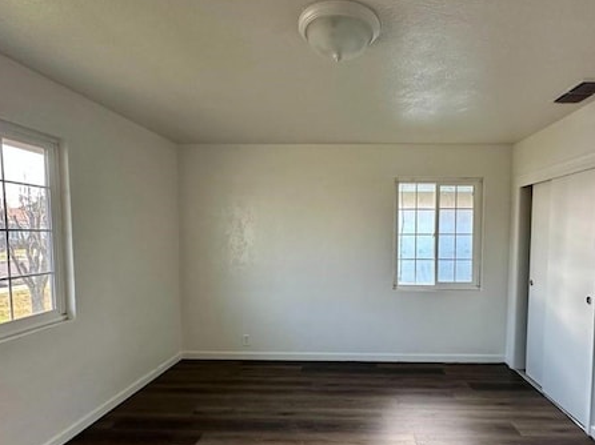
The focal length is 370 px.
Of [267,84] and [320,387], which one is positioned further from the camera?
[320,387]

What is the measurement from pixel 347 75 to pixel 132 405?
3144 millimetres

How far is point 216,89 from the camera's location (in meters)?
2.78

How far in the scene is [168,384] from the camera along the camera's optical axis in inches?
146

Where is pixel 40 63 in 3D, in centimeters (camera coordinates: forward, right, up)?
(253, -148, 92)

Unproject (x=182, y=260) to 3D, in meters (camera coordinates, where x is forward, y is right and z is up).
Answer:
(4.47, -1.29, -0.46)

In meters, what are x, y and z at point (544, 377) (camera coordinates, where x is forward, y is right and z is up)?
(3.06, 2.32, -1.45)

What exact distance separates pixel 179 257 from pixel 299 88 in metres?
2.62

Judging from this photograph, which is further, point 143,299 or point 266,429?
point 143,299

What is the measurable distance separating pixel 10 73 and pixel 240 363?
3158 mm

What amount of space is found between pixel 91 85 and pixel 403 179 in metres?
2.88

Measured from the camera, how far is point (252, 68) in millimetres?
2381

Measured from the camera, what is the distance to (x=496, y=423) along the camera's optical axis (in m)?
2.57

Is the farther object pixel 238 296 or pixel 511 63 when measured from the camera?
pixel 238 296

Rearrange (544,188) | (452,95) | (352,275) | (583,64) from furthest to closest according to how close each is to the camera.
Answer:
(352,275), (544,188), (452,95), (583,64)

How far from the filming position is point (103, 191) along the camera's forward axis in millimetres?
3269

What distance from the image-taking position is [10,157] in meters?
2.60

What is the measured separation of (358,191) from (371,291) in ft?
3.76

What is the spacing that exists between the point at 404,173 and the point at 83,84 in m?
2.94

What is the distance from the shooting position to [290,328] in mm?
4255

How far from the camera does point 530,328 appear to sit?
11.3ft

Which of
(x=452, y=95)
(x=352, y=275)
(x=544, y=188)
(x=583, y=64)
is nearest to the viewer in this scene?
(x=583, y=64)

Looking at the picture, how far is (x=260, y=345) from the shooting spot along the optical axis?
4296mm
